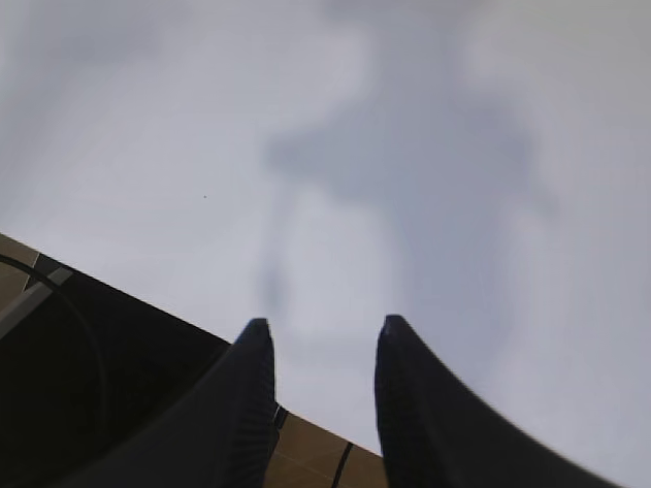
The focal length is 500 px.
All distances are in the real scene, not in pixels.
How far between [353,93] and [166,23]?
0.432ft

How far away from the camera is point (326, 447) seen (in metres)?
1.171

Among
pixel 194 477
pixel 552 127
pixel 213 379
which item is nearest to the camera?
pixel 194 477

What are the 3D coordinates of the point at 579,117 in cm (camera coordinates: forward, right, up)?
(32.8, 16.5, 8.3)

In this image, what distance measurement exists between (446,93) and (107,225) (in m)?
0.241

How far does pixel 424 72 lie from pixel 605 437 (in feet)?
0.876

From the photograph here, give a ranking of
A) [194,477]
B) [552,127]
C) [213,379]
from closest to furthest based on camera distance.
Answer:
[194,477]
[213,379]
[552,127]

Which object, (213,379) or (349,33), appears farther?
(349,33)

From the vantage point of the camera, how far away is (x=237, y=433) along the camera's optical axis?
0.079 metres

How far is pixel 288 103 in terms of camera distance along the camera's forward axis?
13.09 inches

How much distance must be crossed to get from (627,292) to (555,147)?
0.106 m

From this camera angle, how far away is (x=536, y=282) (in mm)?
334

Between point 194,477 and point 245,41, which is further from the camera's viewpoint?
point 245,41

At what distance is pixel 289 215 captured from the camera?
33.7 centimetres

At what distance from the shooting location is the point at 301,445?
1.173 m

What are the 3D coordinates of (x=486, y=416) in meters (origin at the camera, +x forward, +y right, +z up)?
(0.078, 0.024, -0.026)

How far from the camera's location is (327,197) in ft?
1.100

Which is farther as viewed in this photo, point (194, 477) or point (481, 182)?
point (481, 182)

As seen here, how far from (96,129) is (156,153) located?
43 millimetres

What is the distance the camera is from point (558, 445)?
0.340 m

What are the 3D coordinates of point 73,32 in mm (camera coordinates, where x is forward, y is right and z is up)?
(334, -167, 140)

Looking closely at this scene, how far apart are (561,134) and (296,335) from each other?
0.218m

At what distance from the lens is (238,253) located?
0.339m
